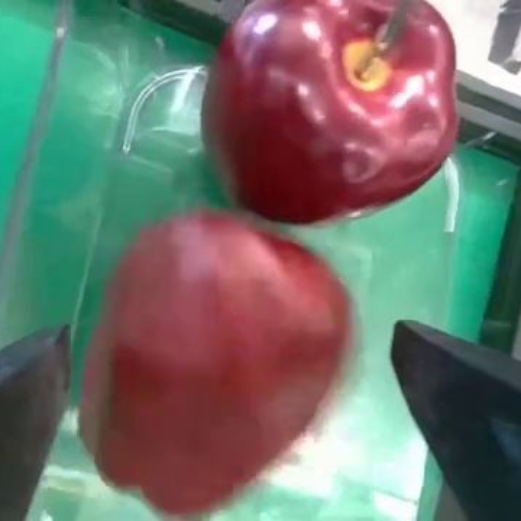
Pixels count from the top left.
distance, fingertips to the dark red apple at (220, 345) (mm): 7
